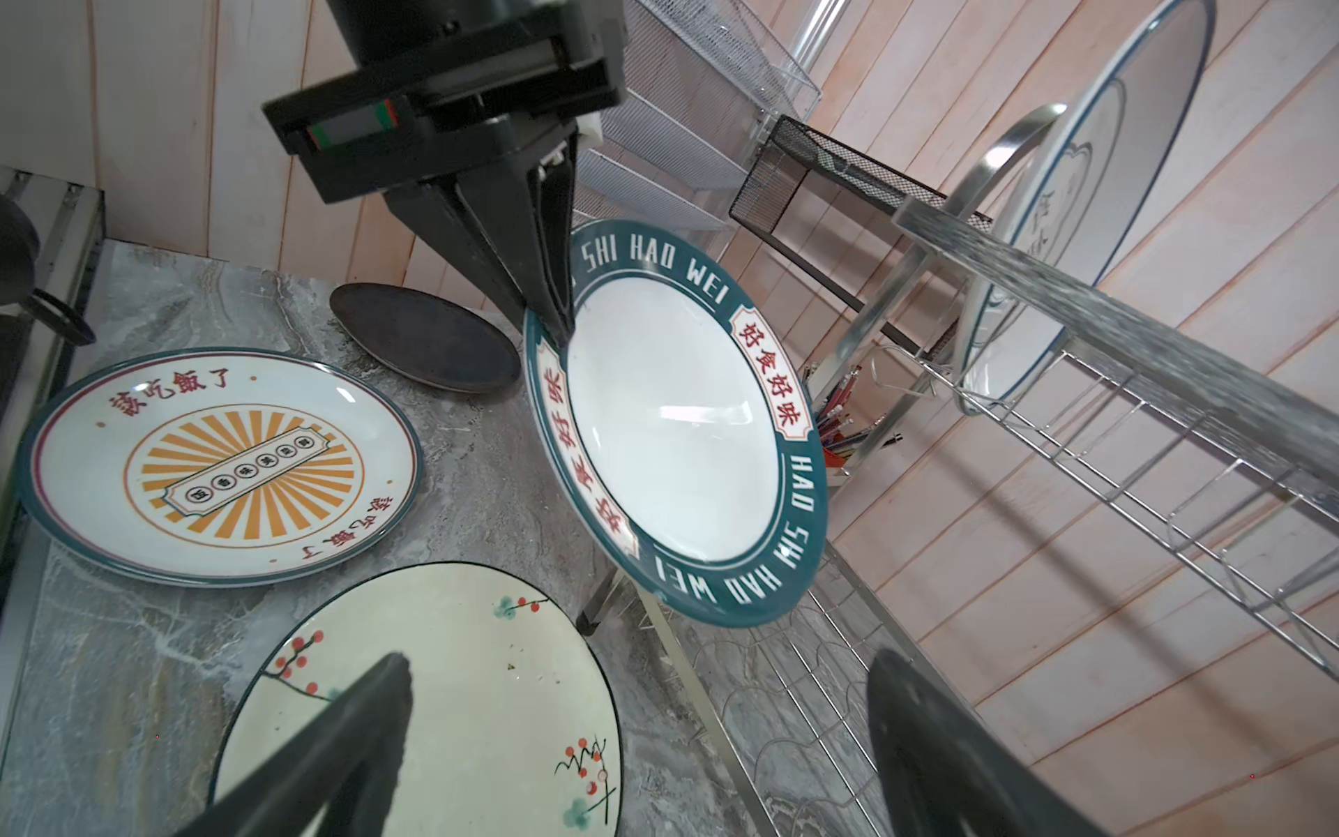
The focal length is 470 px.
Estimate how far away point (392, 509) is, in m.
0.33
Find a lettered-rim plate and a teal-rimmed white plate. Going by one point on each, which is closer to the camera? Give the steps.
Lettered-rim plate: at (741, 591), depth ≈ 21.0 cm
Teal-rimmed white plate: at (671, 408), depth ≈ 25.7 cm
Compare the depths: 21.0 < 25.7
Closer to the camera: lettered-rim plate
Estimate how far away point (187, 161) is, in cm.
46.8
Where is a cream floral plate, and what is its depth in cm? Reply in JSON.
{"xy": [513, 754], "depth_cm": 26.5}
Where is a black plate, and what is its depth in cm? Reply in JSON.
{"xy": [429, 338], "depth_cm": 51.8}
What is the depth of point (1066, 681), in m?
0.50
